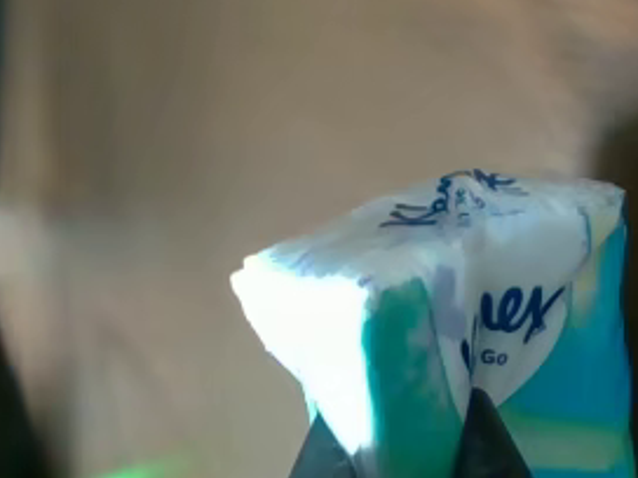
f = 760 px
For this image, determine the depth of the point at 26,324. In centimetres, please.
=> Roughly 48.0 cm.
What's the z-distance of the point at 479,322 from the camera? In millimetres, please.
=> Roughly 86 mm.
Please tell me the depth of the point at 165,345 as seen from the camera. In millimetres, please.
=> Roughly 284 mm.
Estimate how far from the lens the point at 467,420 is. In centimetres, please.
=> Roughly 8.3 cm.
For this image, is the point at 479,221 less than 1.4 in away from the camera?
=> No.
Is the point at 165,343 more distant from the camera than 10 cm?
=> Yes.
